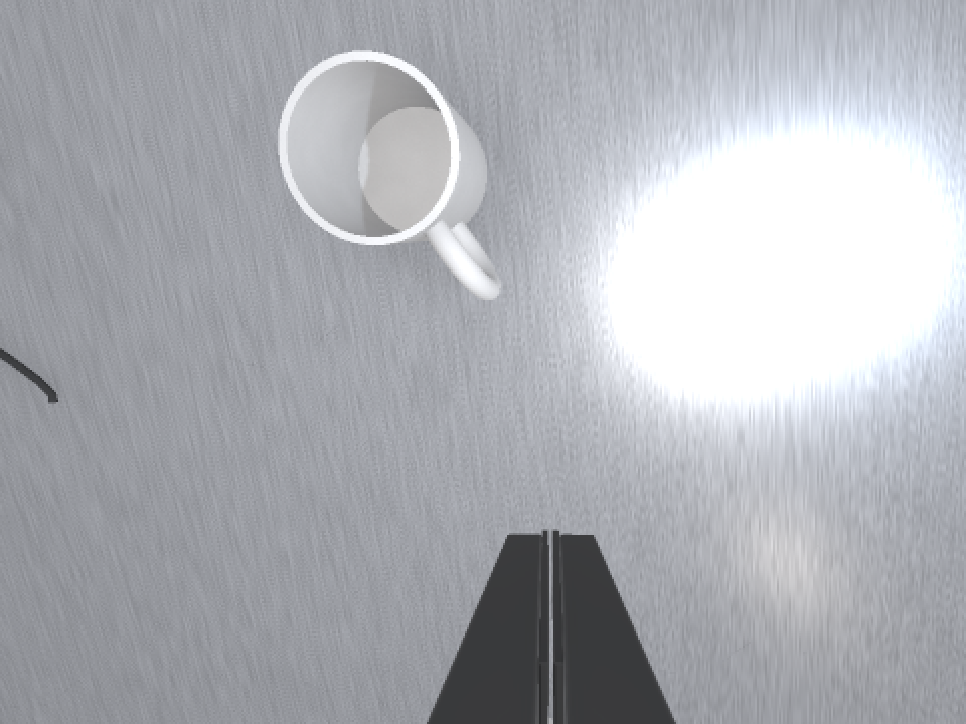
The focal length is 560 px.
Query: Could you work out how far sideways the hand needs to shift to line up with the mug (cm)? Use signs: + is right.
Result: -8.0
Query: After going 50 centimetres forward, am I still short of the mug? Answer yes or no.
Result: No.
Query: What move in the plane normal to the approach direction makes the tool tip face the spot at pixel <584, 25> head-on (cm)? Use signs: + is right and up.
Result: (+1.5, +15.7)
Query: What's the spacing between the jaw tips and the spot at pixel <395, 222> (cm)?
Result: 21.8
